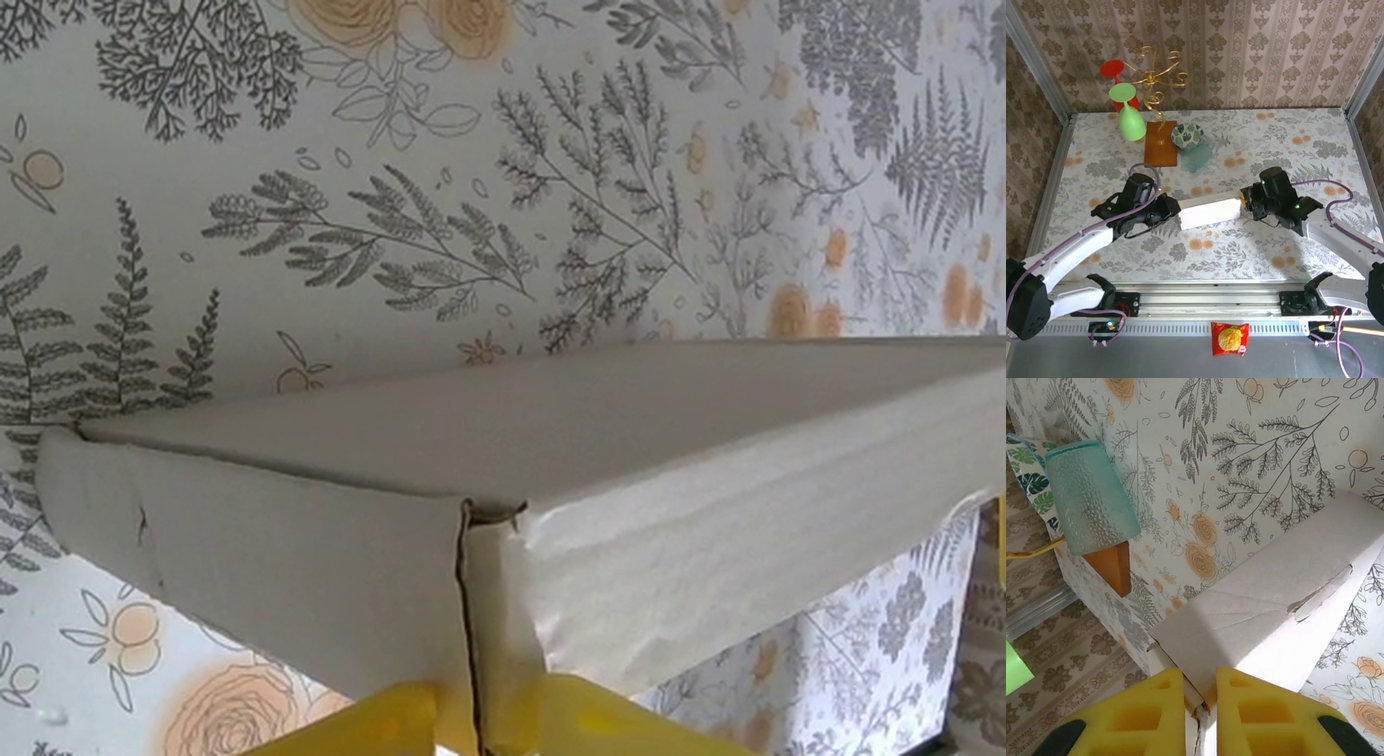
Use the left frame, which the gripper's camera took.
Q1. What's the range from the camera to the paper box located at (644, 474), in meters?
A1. approx. 0.104 m

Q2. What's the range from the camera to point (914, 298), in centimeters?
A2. approx. 49.9 cm

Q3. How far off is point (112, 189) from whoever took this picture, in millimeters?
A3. approx. 177 mm

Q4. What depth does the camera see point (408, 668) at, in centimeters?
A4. approx. 9.8 cm

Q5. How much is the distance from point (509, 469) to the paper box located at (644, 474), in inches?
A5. approx. 0.6 in

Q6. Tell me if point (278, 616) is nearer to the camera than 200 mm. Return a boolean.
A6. true

